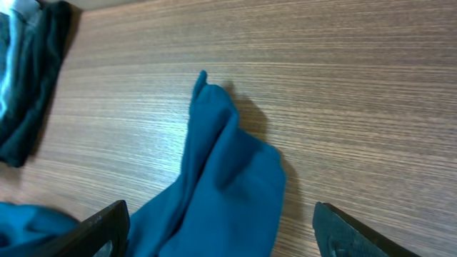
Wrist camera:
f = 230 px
### In the gripper's frame of reference, is the blue cloth at (211, 217) up or down from the jaws' axis, and how much? Tell me briefly.
Move 62 millimetres down.

### How much further along its pointing direction must the tool tip go to reach the level of the black garment at (41, 59)? Tell me briefly.
Something like 292 millimetres.

### Work out how much the end effector should move sideways and vertically to point at the black garment at (41, 59). Tell me briefly.
Roughly 287 millimetres to the left and 20 millimetres up.

### how much do we shift the wrist sideways to center the fingers on the blue cloth at (211, 217)
Tell me briefly.
For the blue cloth at (211, 217): 11 millimetres to the left.

### In gripper-forward terms, how far away is the blue cloth at (211, 217) from the tips? Tell me briefly.
About 58 millimetres.

